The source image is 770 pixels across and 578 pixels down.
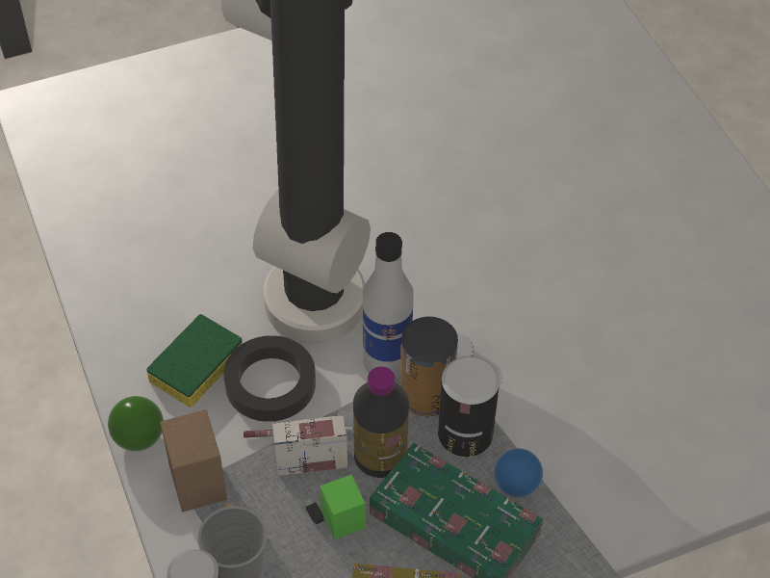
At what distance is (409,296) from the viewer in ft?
5.540

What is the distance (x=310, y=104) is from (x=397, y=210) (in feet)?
1.457

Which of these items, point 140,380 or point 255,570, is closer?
point 255,570

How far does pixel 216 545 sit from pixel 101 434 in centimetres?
104.0

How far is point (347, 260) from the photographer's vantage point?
5.727ft

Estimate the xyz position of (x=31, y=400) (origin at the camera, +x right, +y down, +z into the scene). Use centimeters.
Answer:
(-64.2, 20.2, 262.0)

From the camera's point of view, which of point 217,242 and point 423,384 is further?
point 217,242

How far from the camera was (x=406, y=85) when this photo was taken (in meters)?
2.115

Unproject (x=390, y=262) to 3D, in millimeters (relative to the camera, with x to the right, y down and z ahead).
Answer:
(6, -30, 1634)

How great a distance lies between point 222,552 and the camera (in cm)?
160.4

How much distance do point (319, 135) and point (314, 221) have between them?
0.137 meters

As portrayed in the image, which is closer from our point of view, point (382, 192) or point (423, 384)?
point (423, 384)

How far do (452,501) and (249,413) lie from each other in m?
0.279

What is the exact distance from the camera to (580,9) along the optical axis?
2.222 metres

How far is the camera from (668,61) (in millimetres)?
2151

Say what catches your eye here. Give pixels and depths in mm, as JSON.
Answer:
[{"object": "plug", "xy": [314, 512], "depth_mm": 1665}, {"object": "box", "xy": [193, 459], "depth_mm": 1601}]

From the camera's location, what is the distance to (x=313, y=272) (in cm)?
172.0

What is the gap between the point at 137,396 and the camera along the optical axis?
1.708m
